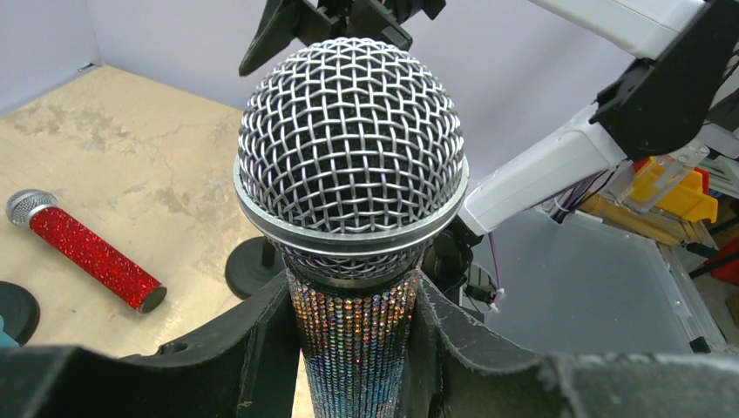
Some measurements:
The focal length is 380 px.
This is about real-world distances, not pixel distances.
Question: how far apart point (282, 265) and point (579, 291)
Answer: Roughly 521mm.

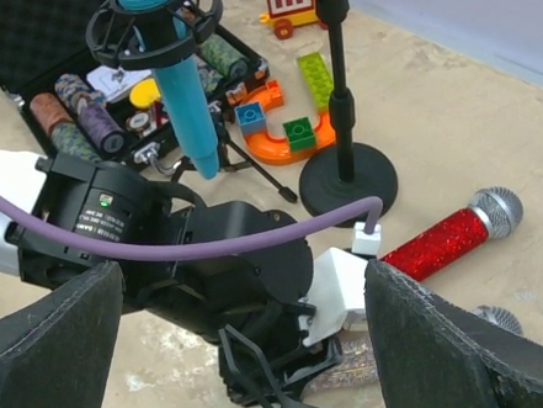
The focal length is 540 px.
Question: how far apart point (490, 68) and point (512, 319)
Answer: Roughly 337mm.

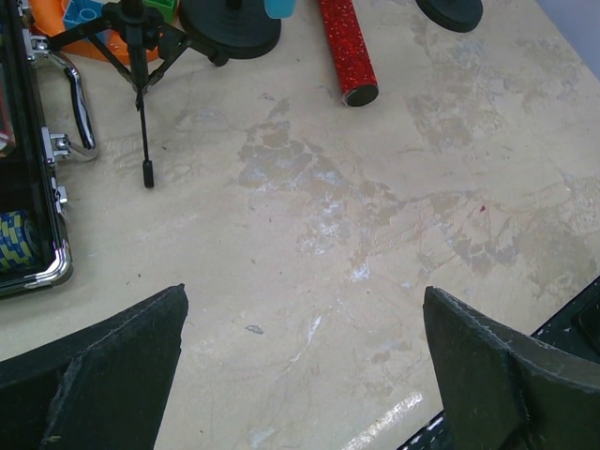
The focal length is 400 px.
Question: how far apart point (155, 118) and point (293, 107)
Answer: Roughly 139mm.

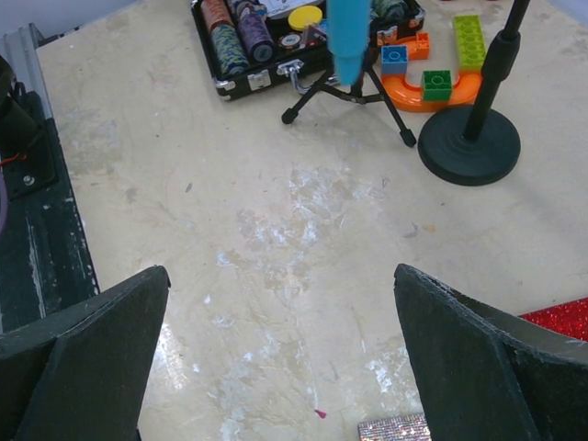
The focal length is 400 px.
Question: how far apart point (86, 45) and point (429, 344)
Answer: Roughly 762mm.

